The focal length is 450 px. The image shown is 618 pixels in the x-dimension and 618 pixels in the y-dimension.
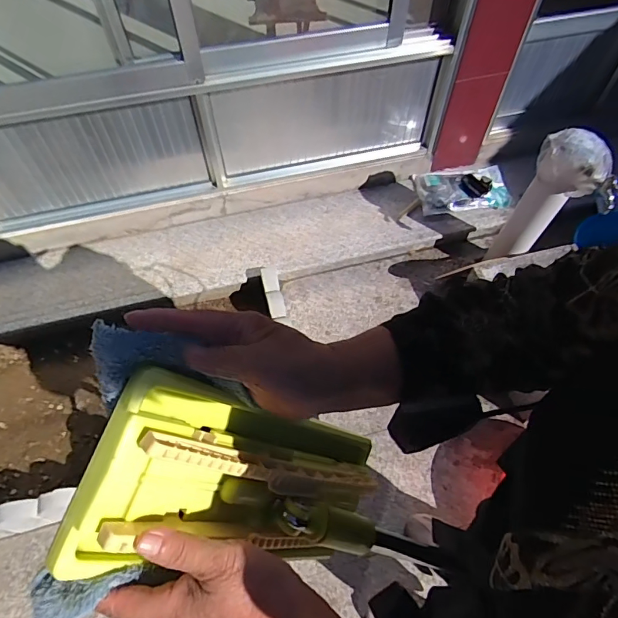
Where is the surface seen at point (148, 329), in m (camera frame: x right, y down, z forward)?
(-0.107, 0.014, 0.300)

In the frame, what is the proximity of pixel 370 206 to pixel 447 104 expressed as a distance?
0.418m

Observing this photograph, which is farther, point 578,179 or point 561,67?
point 561,67

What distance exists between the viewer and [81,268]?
1.460 metres

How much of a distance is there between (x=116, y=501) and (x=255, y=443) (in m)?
0.126

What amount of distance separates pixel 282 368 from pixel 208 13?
7.809 feet

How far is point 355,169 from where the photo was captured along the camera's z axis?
159.3 cm

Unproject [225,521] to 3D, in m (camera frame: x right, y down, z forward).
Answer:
(-0.068, 0.173, 0.365)

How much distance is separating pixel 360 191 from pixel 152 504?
1.491 meters

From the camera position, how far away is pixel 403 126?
5.767ft

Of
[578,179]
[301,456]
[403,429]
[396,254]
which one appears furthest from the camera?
[396,254]

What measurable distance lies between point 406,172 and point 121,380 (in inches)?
60.75

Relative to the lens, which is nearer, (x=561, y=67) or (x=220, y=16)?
(x=561, y=67)

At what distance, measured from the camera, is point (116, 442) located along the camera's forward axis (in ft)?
0.957

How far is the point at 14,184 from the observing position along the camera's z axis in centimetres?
133.9

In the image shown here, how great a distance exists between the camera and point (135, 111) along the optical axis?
1255 mm

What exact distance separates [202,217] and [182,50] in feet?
1.785

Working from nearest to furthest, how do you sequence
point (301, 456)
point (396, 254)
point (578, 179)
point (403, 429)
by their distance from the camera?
1. point (403, 429)
2. point (301, 456)
3. point (578, 179)
4. point (396, 254)

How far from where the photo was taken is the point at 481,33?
4.332 ft

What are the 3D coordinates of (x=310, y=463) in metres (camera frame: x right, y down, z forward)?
(0.001, 0.155, 0.448)

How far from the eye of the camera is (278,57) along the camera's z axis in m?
1.246

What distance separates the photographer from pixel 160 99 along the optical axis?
1.227 meters
